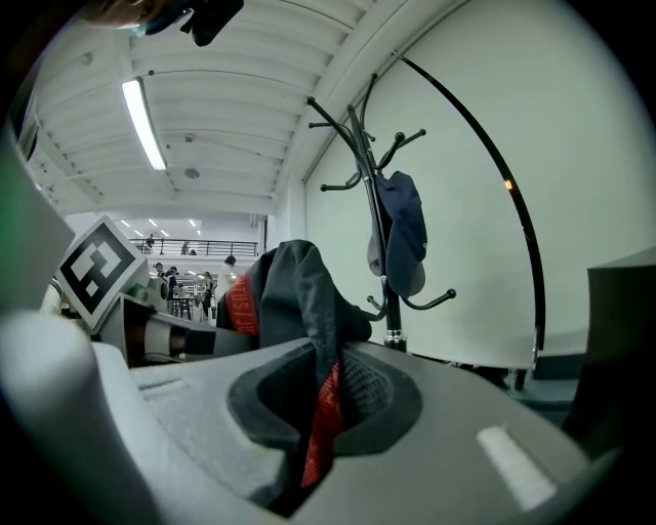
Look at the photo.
lens-to-spot at pixel (377, 154) distance (cm): 82.8
measured depth of the spot at pixel (464, 346) (cm): 41.3
the spot at pixel (347, 269) observed depth (cm): 109.1
camera depth of the spot at pixel (232, 136) (cm): 138.6
the spot at pixel (354, 229) depth from viewpoint (cm): 103.9
3D dist the spot at pixel (418, 161) to the spot at pixel (354, 229) (cm): 56.8
the spot at pixel (391, 136) compared to the spot at pixel (418, 161), nearer: spot at pixel (418, 161)
